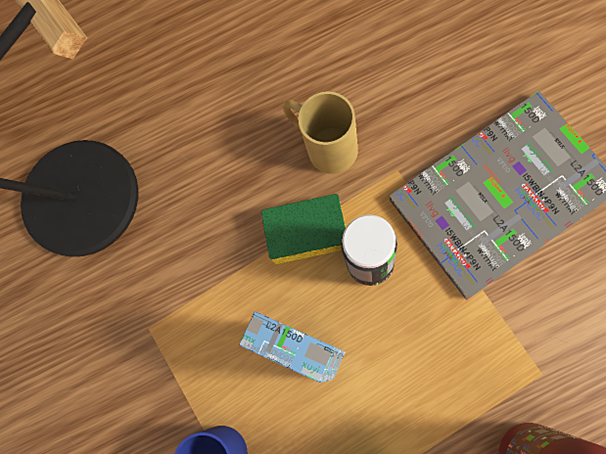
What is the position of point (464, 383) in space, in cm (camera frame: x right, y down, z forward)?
(19.7, 19.0, 68.4)

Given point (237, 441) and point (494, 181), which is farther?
point (494, 181)

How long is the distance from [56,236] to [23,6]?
0.338m

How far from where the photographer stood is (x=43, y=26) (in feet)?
1.700

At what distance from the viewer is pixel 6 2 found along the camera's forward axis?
86.5 cm

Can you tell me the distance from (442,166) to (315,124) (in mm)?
172

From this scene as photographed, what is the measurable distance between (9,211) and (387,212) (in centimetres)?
52.7

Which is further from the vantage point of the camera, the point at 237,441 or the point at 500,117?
the point at 500,117

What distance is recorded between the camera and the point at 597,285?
0.692 metres

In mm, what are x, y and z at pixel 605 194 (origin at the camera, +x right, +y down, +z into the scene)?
(374, -41, 698)

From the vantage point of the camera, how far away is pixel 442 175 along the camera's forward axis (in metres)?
0.731

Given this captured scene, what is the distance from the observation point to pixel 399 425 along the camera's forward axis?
68.2cm

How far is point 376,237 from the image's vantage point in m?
0.606

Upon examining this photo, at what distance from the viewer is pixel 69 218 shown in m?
0.784

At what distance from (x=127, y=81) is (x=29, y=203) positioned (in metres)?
0.219

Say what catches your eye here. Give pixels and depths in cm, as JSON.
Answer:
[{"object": "box", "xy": [292, 348], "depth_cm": 55.0}, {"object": "book", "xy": [504, 194], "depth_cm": 71.4}]

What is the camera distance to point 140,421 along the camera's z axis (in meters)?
0.724
